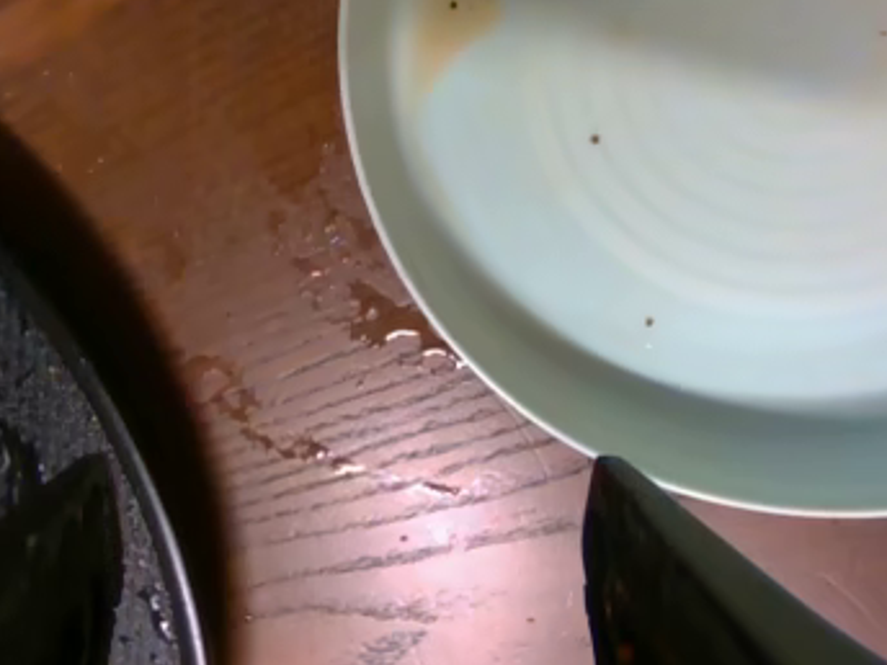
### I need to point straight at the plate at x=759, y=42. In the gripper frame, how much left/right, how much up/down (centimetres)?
right 8.8 centimetres and up 3.3 centimetres

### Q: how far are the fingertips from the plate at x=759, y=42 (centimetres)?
14.1 centimetres

